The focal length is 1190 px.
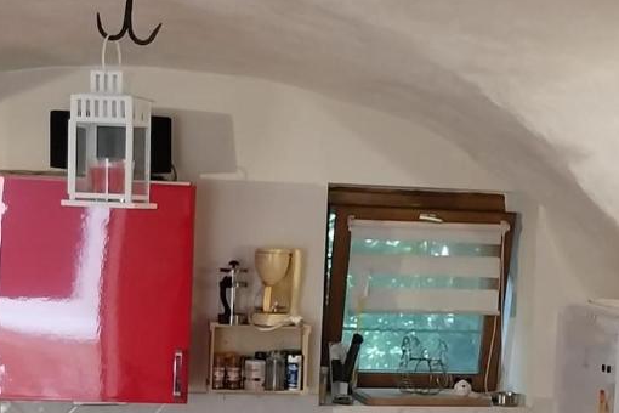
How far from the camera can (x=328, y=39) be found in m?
3.06

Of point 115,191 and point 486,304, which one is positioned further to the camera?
point 486,304

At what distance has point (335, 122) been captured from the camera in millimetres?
4037

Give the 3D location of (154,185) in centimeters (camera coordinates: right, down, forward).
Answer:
(-47, -6, 360)

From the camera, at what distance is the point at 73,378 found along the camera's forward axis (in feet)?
11.7

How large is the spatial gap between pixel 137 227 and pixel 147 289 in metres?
0.19

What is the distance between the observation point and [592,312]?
112 inches

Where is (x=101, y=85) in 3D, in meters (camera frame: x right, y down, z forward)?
(-0.43, -0.25, 2.48)

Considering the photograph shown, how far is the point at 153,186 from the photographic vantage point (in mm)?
3601

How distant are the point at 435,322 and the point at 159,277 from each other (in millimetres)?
1169

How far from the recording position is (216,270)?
13.1 ft

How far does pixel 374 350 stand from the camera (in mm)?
4274

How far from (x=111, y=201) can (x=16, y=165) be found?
1515 millimetres

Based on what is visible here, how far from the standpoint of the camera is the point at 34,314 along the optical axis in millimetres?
3555

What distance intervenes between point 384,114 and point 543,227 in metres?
0.68

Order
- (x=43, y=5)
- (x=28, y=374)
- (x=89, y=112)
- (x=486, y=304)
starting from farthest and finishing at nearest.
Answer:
(x=486, y=304) > (x=28, y=374) > (x=43, y=5) > (x=89, y=112)

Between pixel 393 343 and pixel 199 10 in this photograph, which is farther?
pixel 393 343

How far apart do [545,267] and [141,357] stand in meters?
1.46

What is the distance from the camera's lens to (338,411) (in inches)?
158

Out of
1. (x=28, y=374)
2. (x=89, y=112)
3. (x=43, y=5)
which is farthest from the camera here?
(x=28, y=374)

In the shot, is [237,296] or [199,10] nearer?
[199,10]

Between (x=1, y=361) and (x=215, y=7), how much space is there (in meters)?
1.31

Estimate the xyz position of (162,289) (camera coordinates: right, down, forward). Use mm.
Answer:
(-446, 252, 3604)
